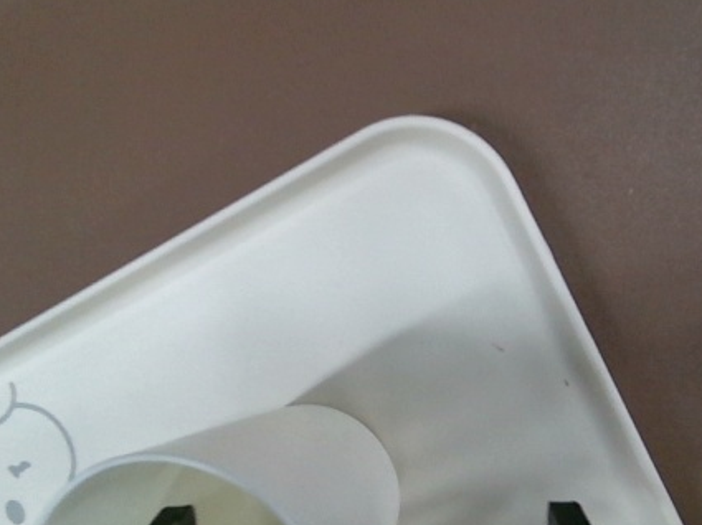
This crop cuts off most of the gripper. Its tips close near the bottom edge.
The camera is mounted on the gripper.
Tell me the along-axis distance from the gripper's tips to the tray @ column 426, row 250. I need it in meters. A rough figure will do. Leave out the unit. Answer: 0.04
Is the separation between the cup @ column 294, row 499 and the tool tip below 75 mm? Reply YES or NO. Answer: YES
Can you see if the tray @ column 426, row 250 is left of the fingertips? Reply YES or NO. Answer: NO
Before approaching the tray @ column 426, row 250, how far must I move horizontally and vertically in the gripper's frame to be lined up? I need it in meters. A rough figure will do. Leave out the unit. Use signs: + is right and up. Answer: 0.02, 0.07
